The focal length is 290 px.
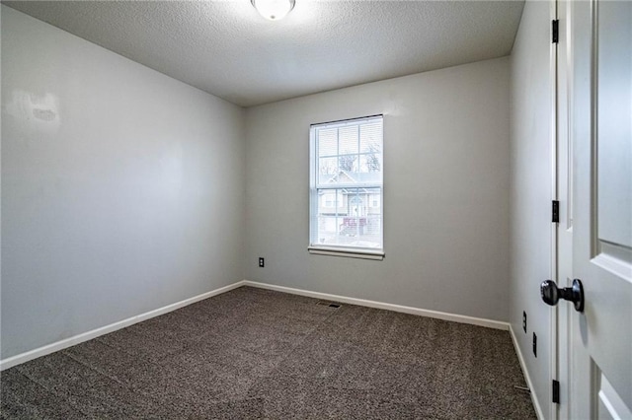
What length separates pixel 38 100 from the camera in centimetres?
217

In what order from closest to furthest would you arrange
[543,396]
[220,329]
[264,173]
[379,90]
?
1. [543,396]
2. [220,329]
3. [379,90]
4. [264,173]

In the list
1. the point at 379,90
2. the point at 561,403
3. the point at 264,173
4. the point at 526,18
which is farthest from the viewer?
the point at 264,173

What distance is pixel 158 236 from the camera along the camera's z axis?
3023mm

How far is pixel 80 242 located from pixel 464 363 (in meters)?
3.16

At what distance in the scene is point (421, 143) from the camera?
9.80 ft

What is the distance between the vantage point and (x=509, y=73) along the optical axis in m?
2.62

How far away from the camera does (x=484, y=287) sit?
2.74 m

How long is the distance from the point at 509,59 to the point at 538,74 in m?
1.35

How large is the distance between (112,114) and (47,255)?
4.24ft

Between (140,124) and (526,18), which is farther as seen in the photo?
(140,124)

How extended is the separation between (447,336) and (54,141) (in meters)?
3.58

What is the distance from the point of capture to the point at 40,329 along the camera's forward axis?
86.4 inches

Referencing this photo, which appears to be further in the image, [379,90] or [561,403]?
[379,90]

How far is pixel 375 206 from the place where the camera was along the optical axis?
3.30 meters

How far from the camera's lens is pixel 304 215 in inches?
145

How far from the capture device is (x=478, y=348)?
2.30 m

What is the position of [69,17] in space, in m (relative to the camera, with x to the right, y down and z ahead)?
(-1.82, -1.42, 2.14)

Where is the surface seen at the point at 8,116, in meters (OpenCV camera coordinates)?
(-2.15, -0.65, 2.03)

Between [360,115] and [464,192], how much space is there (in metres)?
1.38

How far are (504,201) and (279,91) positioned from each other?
2.69m

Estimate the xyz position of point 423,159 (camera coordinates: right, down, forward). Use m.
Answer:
(1.10, -0.52, 2.98)

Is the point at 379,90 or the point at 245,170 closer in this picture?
the point at 379,90
